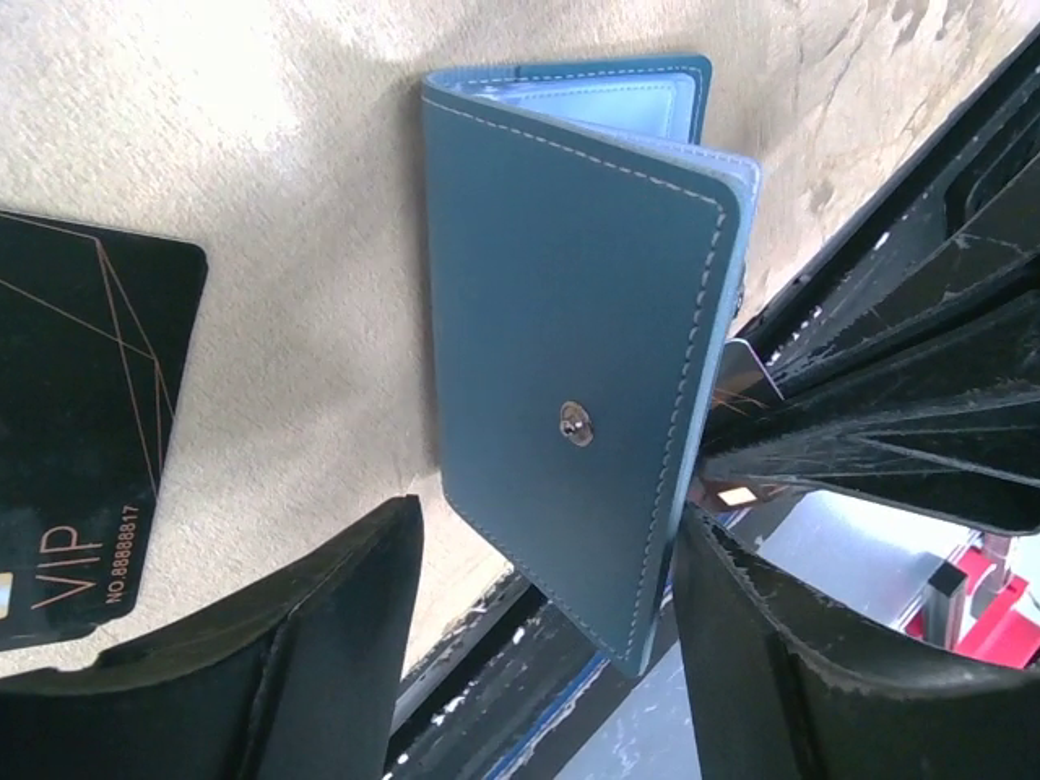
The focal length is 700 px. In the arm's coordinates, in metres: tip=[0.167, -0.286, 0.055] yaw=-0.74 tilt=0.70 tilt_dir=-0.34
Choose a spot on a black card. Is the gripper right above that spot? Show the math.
Black card: pixel (34, 307)
Where the gripper would land: (542, 510)
Offset right in the image ≈ -0.069 m
Offset up in the image ≈ 0.050 m
Image right, in the arm's axes = (cos(yaw), sin(yaw)) = (cos(-0.74), sin(-0.74)) = (0.738, -0.674)
Image up, in the arm's axes = (-sin(yaw), cos(yaw)) = (0.674, 0.738)
Move = offset right · image right + offset up · image up = -0.069 · (0.738, -0.674) + 0.050 · (0.674, 0.738) = (-0.017, 0.083) m
New position = tip + move = (0.167, -0.286) + (-0.017, 0.083) = (0.150, -0.203) m
Distance to move = √((-0.017)² + 0.083²) = 0.085 m
Lined up (within 0.02 m)? 0.085 ≥ 0.02, so no
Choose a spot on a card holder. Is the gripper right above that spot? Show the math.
Card holder: pixel (590, 212)
Where the gripper would land: (542, 510)
Offset right in the image ≈ 0.002 m
Offset up in the image ≈ 0.068 m
Image right, in the arm's axes = (cos(yaw), sin(yaw)) = (cos(-0.74), sin(-0.74)) = (0.738, -0.674)
Image up, in the arm's axes = (-sin(yaw), cos(yaw)) = (0.674, 0.738)
Move = offset right · image right + offset up · image up = 0.002 · (0.738, -0.674) + 0.068 · (0.674, 0.738) = (0.047, 0.049) m
New position = tip + move = (0.167, -0.286) + (0.047, 0.049) = (0.214, -0.237) m
Distance to move = √(0.047² + 0.049²) = 0.068 m
Lined up (within 0.02 m)? 0.068 ≥ 0.02, so no
